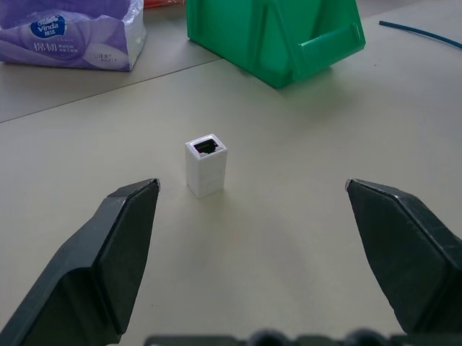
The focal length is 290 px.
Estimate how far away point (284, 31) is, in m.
0.242
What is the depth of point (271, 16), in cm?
24.7
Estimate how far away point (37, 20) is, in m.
0.239
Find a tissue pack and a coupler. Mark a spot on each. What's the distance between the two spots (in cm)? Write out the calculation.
Tissue pack: pixel (72, 32), depth ≈ 24.4 cm
Coupler: pixel (207, 166), depth ≈ 16.9 cm
Difference across the image ≈ 17.1 cm
Depth difference = 24.4 - 16.9 = 7.5 cm
Total distance = √(difference across the image² + depth difference²) = √(17.1² + 7.5²) = 18.7 cm
